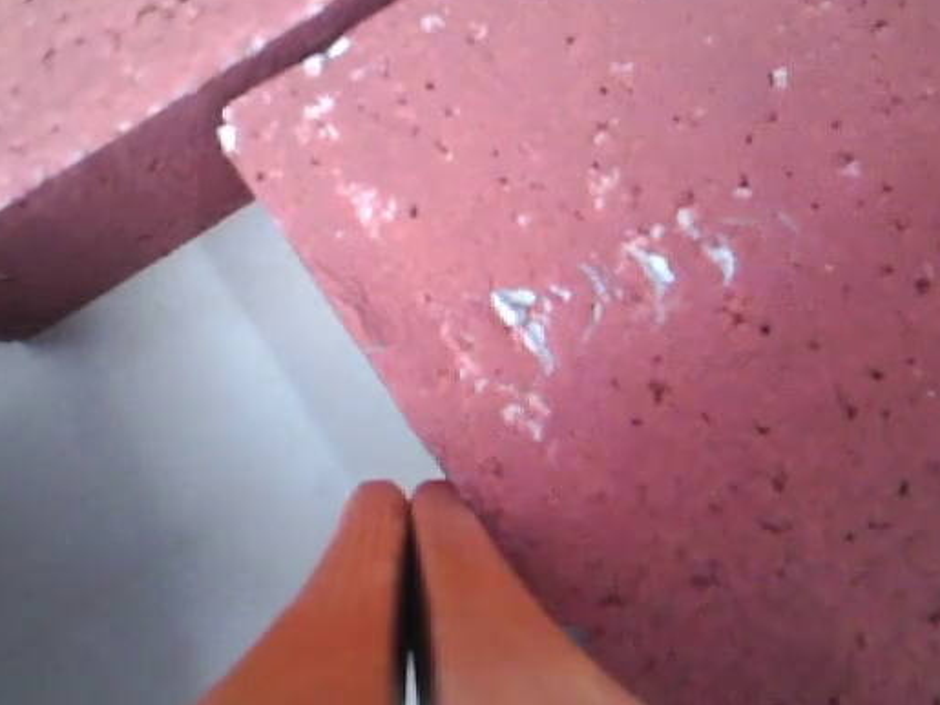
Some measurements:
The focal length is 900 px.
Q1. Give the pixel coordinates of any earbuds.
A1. not in view

Q2. Is a brick in the frame?
A2. yes

